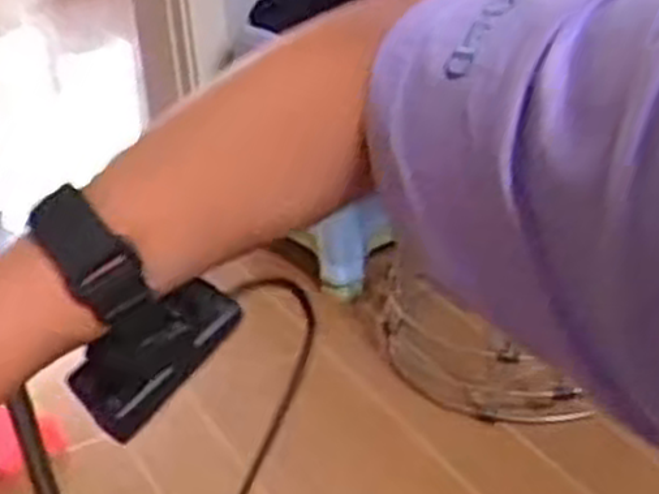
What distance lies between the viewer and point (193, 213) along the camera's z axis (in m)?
0.382

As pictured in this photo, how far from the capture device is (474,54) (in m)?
0.334

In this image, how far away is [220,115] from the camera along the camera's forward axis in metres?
0.365

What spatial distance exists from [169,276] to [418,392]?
88.6cm

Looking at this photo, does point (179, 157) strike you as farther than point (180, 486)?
No

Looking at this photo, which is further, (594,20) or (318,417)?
(318,417)

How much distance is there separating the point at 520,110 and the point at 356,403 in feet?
3.082

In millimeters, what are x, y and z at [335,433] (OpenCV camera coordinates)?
(6, 208, 1176)

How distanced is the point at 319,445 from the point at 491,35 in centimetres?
87.6

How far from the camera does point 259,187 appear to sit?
38.1 centimetres

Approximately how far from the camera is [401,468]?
114.7 cm

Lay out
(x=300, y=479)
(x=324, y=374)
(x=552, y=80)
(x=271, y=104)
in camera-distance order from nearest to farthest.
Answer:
1. (x=552, y=80)
2. (x=271, y=104)
3. (x=300, y=479)
4. (x=324, y=374)

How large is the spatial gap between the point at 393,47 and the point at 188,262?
11.0cm

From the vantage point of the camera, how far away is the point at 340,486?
43.81 inches

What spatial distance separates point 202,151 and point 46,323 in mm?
84

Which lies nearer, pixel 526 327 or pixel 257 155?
pixel 526 327

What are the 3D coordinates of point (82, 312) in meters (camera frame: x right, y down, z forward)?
(-0.090, 0.024, 0.375)

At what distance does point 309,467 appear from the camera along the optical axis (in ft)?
3.700

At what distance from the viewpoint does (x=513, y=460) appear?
3.756 feet

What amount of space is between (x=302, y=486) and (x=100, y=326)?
0.757 metres

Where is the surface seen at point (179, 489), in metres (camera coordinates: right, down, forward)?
(-0.163, 0.262, 1.134)

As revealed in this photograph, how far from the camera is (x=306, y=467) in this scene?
1127mm

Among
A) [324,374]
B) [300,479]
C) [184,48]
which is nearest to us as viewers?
[300,479]
